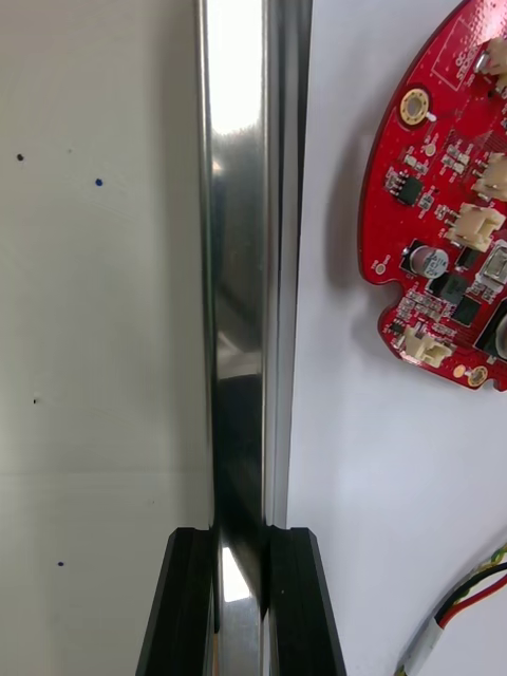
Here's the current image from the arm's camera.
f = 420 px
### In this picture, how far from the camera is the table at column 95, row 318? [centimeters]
Looks like 11.2 cm.

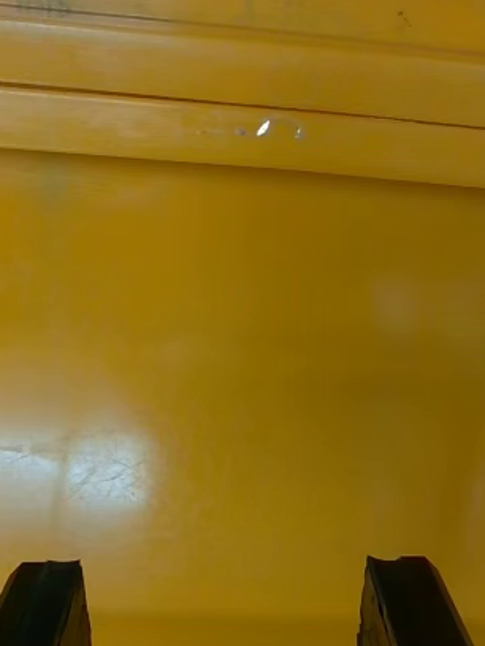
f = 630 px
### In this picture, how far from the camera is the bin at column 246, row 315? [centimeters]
Looks like 24.7 cm.

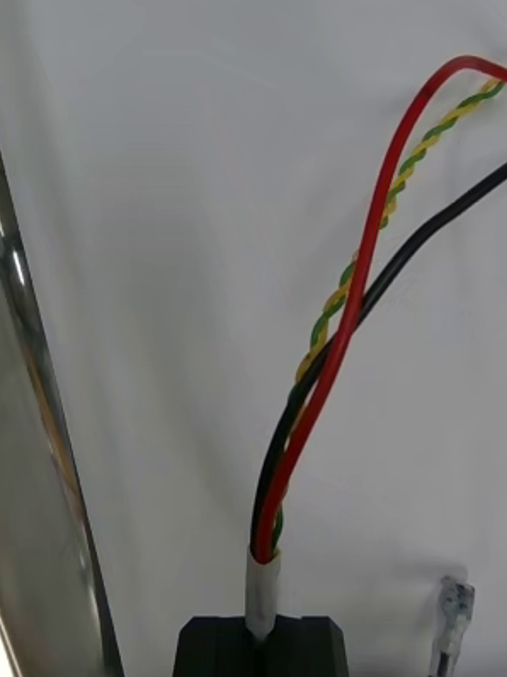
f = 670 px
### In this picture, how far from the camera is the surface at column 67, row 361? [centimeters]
Looks like 14.3 cm.

